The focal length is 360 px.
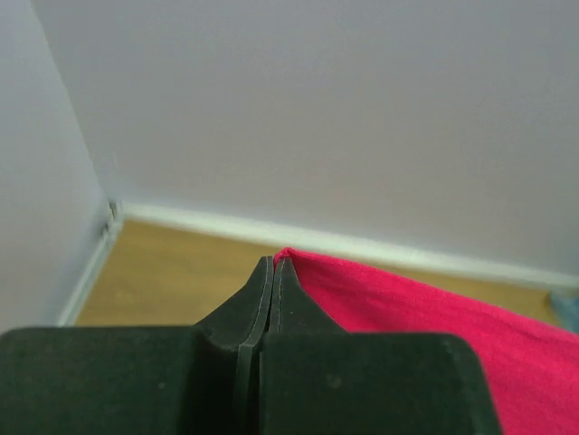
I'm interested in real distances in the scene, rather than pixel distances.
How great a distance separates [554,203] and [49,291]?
2.744 ft

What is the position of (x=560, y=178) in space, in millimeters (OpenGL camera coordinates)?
(426, 69, -555)

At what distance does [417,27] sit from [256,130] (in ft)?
0.82

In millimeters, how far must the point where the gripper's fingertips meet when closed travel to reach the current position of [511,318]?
167

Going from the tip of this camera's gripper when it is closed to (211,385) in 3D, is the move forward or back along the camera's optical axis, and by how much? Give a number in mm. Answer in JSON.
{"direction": "back", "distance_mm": 104}

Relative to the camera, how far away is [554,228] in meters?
0.64

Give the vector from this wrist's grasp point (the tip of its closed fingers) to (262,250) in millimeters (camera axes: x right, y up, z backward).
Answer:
(-48, -35, -519)

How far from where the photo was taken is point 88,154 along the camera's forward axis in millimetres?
585

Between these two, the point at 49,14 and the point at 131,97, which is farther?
the point at 131,97

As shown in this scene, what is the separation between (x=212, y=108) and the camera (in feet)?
1.67

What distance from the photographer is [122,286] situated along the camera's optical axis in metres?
0.58

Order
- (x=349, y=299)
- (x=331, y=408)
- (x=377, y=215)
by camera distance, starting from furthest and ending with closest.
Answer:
(x=377, y=215), (x=349, y=299), (x=331, y=408)

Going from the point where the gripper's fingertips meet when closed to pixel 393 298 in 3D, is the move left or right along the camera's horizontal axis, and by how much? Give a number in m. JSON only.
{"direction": "right", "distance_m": 0.069}

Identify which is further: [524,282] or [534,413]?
[524,282]

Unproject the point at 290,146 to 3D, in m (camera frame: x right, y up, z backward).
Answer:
(-0.002, 0.117, -0.550)

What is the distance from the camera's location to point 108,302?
0.56 meters

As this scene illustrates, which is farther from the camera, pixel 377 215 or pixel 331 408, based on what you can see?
pixel 377 215

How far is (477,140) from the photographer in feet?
1.69

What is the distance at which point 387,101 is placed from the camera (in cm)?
47.8

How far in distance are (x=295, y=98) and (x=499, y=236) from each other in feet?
1.57

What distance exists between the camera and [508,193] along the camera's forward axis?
1.926 feet

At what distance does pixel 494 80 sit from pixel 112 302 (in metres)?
0.63

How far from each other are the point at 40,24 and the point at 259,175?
34.6 centimetres

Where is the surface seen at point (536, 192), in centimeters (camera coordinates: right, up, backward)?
(40.4, 4.8, -58.1)

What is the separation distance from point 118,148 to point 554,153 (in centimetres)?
67.9

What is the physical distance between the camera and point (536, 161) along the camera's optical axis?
0.53 m

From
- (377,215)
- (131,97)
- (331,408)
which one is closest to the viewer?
(331,408)
